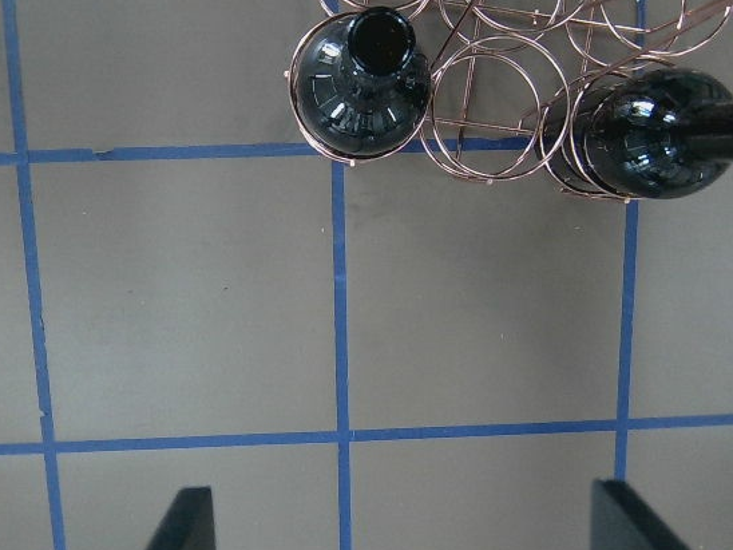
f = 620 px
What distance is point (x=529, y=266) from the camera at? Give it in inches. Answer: 20.0
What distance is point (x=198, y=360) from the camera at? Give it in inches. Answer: 20.0
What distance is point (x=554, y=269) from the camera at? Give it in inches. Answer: 20.0
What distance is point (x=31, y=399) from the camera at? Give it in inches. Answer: 19.9
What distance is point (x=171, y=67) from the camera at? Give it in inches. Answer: 18.4
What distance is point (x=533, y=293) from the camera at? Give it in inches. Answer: 20.1
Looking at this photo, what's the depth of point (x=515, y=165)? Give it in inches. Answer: 17.6
